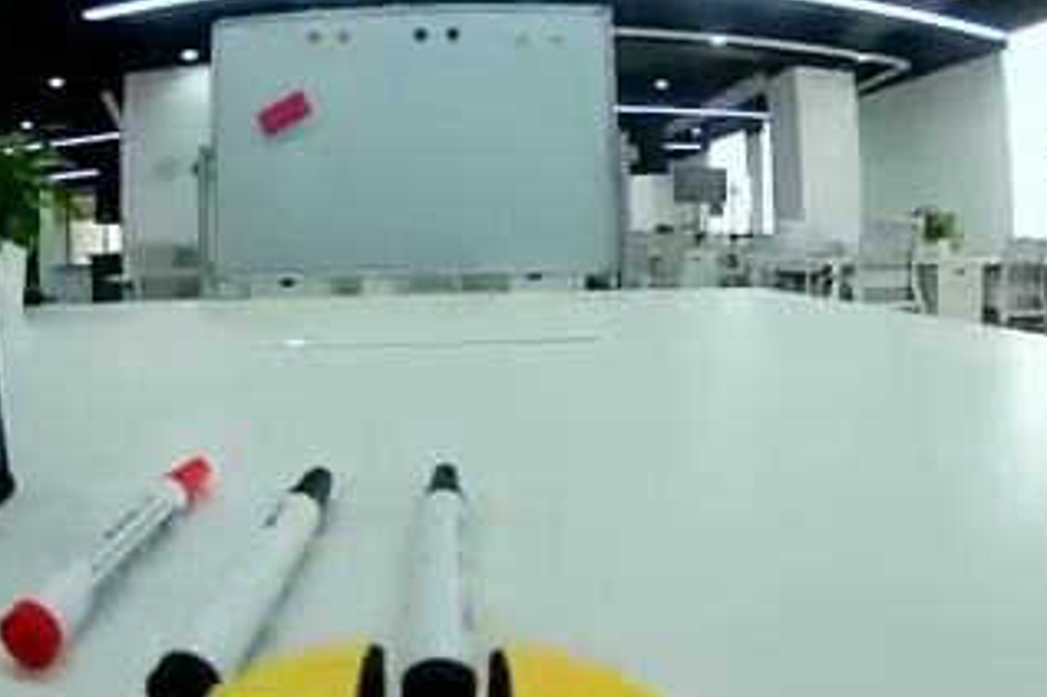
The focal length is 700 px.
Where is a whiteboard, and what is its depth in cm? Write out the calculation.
Position in the image: (457, 146)
Endpoints: (213, 140), (619, 140)
Size in the image = 619 − 213 = 406 px
Physical size ≈ 88.6 cm
Distance = focal length × physical size / size in the image = 700 × 88.6 / 406 = 152.8 cm
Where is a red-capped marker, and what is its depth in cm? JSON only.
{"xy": [54, 612], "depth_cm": 12.5}
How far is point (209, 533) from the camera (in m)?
0.20
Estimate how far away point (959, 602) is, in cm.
12.7
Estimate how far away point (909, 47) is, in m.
5.12
